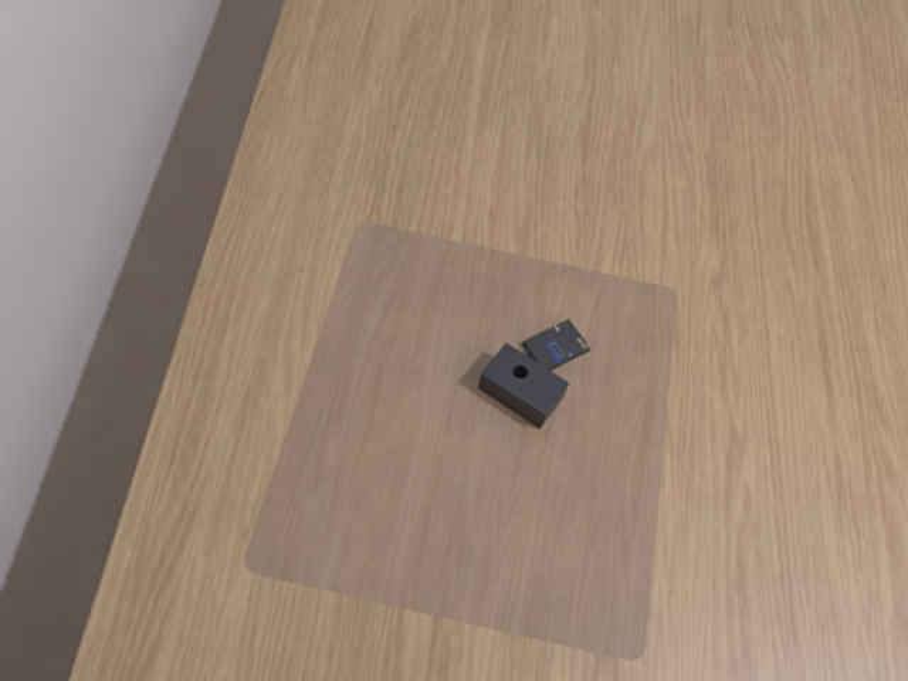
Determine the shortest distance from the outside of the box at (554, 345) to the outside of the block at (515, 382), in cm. 1
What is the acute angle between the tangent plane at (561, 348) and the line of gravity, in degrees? 90
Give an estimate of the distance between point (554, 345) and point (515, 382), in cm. 8
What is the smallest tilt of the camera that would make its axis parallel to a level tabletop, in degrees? 59
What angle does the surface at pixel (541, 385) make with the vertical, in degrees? 90
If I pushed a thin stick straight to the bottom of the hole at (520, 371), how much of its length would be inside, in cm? 2
